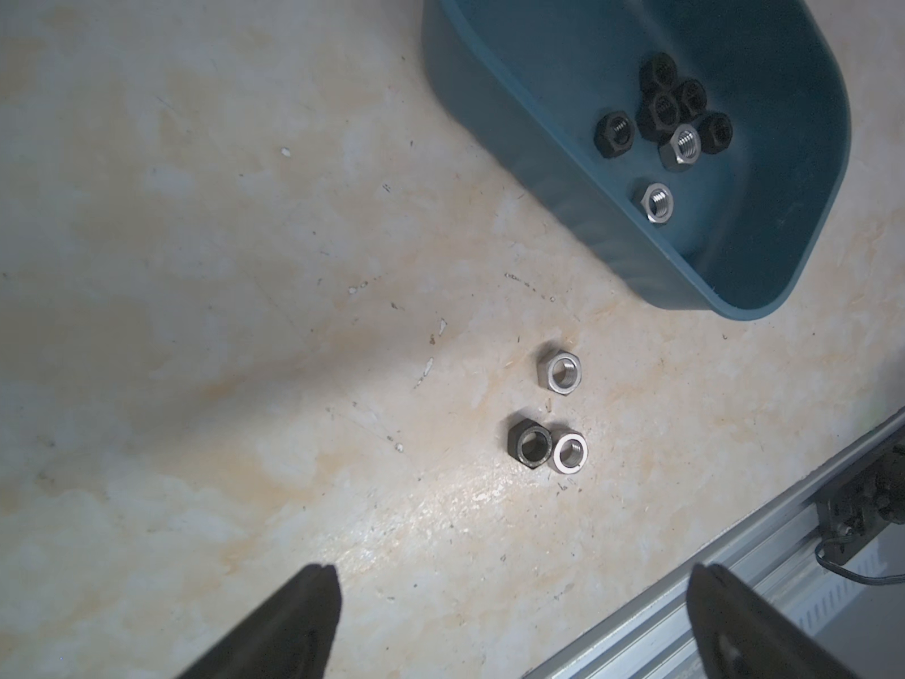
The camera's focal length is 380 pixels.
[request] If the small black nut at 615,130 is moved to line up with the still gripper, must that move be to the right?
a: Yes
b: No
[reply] b
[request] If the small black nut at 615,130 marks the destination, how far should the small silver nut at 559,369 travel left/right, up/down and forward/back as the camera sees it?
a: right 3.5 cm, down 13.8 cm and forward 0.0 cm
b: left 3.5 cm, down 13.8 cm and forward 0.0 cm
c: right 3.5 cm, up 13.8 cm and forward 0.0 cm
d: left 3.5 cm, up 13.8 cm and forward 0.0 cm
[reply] c
